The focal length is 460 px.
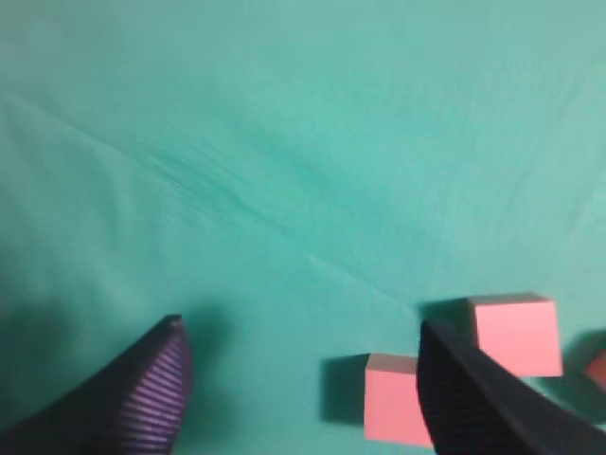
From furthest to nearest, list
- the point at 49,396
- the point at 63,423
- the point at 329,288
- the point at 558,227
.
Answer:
the point at 49,396 > the point at 329,288 > the point at 558,227 > the point at 63,423

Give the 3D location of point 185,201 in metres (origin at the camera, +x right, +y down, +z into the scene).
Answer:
(-0.068, -0.005, 0.264)

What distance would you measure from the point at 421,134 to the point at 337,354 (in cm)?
11.8

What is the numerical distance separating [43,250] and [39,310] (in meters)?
0.036

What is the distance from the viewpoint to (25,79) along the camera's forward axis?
298mm

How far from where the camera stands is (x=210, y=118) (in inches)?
10.35

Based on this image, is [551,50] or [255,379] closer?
[551,50]

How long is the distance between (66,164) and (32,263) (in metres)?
0.066

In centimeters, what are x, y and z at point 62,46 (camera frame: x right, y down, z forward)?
(-15.0, -10.1, 29.0)

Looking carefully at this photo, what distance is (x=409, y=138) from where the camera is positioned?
0.231 metres

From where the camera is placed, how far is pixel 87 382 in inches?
3.33

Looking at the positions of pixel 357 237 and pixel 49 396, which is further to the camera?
pixel 49 396

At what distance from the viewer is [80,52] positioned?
0.940 feet

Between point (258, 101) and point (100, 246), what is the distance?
0.415 ft

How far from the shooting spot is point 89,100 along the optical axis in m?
0.285

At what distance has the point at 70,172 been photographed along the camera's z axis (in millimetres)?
287

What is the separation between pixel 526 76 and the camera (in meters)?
0.218

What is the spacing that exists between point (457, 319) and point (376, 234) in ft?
0.183

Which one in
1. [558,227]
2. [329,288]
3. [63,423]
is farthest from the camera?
[329,288]

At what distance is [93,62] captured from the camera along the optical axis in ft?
0.935

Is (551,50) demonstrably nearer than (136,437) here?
No

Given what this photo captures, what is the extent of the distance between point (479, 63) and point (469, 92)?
0.015 meters

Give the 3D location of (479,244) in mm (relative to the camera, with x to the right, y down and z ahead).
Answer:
(83, 16, 222)
